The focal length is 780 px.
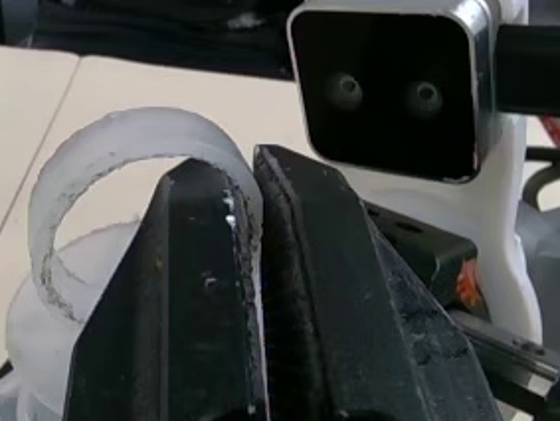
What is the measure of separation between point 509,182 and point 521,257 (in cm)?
2.0

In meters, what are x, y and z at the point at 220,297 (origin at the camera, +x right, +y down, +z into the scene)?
(-0.005, 0.007, 0.067)

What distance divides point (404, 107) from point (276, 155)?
8.4cm

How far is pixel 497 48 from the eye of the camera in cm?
16.1

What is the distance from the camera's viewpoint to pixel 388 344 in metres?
0.067

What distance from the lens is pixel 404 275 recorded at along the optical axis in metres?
0.078

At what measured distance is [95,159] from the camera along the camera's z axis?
3.64 inches

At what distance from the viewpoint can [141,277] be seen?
0.234 feet

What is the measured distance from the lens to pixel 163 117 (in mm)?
95

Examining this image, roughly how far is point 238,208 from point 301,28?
0.331 ft

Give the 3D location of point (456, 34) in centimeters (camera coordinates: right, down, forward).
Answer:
(3.4, -3.5, 15.5)

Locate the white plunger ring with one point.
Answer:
(115,161)

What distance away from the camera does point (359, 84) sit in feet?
0.570

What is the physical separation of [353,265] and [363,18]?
10.1 cm

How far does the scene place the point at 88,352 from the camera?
0.066 m
